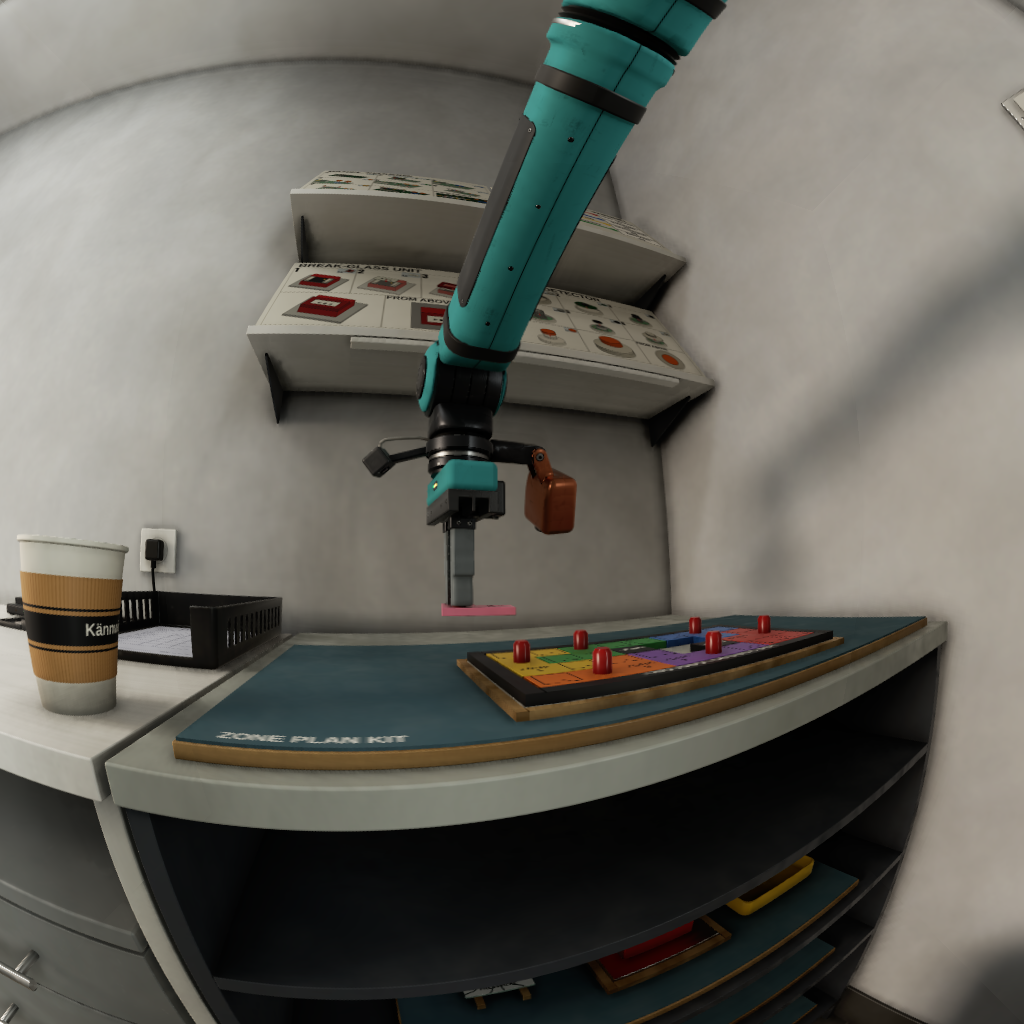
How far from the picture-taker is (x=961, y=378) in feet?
1.116

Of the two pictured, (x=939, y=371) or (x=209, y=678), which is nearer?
(x=209, y=678)

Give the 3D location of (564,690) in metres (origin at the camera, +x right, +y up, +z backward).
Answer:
(0.032, -0.109, -0.255)

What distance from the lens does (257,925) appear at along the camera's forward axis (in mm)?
178

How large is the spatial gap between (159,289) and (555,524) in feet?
3.427

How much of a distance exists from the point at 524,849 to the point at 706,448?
2.634ft

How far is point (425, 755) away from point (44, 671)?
0.823ft

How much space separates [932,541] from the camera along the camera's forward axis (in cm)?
39.7

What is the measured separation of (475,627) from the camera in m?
0.831

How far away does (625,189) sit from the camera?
1.103 metres

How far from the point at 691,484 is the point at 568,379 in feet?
1.171

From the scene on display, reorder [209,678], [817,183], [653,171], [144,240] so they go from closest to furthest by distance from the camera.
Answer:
[209,678]
[817,183]
[144,240]
[653,171]

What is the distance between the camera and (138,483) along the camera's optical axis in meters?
0.665

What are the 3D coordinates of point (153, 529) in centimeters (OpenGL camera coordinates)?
(-68.5, -3.3, -65.9)

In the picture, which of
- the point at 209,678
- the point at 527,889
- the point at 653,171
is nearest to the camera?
the point at 527,889

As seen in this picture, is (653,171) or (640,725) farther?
(653,171)

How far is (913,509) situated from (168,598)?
117.8cm

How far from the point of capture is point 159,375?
2.305 ft

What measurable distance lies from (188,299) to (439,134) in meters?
0.887

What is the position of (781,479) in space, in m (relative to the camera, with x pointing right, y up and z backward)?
(0.466, 0.056, -0.673)

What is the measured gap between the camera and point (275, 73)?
87.8 centimetres

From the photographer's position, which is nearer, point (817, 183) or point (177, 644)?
point (177, 644)

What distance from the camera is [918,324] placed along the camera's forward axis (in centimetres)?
39.1
